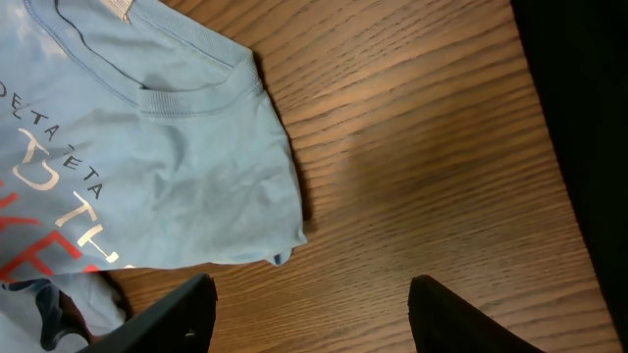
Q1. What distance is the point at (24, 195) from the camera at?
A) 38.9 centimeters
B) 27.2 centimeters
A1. B

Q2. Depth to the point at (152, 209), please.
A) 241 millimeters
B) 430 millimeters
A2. A

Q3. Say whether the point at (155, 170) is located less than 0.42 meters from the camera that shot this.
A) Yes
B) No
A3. A

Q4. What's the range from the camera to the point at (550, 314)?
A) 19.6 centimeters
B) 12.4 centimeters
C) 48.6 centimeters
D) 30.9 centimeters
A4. A

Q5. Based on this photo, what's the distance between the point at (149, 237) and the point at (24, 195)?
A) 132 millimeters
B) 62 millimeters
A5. A

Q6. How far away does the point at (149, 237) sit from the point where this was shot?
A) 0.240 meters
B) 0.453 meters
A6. A

